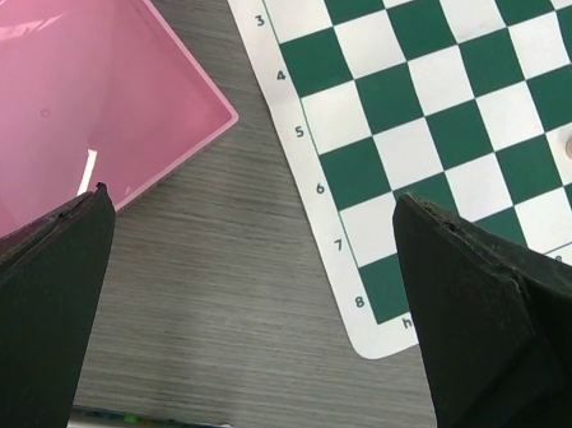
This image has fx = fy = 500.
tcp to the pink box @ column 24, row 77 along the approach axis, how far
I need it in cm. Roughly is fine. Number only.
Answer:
14
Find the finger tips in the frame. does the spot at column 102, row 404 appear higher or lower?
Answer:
lower
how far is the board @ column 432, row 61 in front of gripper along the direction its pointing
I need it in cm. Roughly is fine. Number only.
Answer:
16
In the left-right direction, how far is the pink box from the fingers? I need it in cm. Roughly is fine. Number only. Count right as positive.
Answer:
-14
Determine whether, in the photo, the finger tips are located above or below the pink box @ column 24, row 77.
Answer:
below
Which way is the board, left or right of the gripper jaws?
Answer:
right
